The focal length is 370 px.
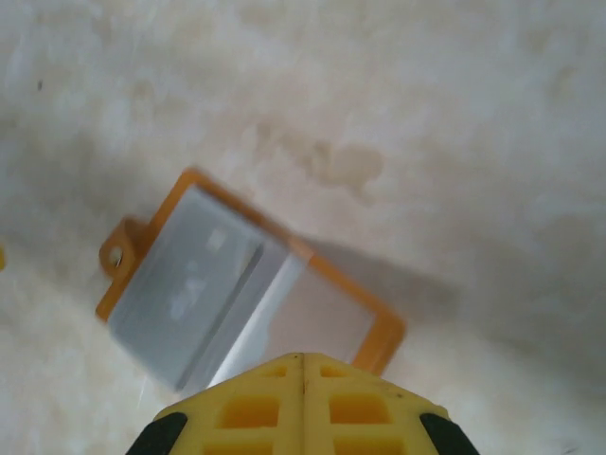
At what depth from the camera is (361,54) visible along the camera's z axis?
0.202m

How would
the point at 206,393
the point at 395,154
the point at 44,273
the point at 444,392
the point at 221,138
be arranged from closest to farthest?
1. the point at 206,393
2. the point at 444,392
3. the point at 395,154
4. the point at 221,138
5. the point at 44,273

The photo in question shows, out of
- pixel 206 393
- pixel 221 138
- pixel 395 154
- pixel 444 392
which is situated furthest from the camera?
pixel 221 138

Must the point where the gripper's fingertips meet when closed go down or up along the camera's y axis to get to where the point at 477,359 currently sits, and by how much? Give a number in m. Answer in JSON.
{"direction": "down", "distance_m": 0.022}

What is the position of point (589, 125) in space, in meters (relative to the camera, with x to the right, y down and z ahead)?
(0.129, -0.048, 0.166)

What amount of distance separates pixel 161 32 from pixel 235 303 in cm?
18.7

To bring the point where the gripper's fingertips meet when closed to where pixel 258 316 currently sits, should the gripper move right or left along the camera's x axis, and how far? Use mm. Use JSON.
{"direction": "left", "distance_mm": 22}

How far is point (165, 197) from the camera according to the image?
0.224m

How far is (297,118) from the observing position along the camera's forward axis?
20.7 centimetres

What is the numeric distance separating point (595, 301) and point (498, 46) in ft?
0.415

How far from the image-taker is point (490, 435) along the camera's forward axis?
15.9 cm

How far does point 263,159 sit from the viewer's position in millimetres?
209

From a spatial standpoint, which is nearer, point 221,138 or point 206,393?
point 206,393

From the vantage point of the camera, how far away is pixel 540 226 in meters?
0.166

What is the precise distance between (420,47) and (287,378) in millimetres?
183

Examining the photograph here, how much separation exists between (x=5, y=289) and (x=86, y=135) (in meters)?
0.118

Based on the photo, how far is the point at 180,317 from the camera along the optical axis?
19.3 cm

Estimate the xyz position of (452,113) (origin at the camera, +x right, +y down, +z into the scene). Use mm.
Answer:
(74, -59, 184)

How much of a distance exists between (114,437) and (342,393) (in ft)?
0.654

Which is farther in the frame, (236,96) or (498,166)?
(236,96)

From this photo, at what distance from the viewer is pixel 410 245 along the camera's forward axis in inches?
7.09

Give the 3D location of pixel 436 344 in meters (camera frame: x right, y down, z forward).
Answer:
(0.061, 0.052, 0.170)

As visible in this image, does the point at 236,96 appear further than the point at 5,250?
No

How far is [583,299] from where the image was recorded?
0.514 ft

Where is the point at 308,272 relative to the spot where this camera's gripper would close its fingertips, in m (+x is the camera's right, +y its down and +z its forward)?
(0.002, -0.014, 0.098)

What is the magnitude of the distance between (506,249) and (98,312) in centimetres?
22.5

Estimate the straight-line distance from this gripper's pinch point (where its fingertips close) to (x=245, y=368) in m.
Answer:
0.096
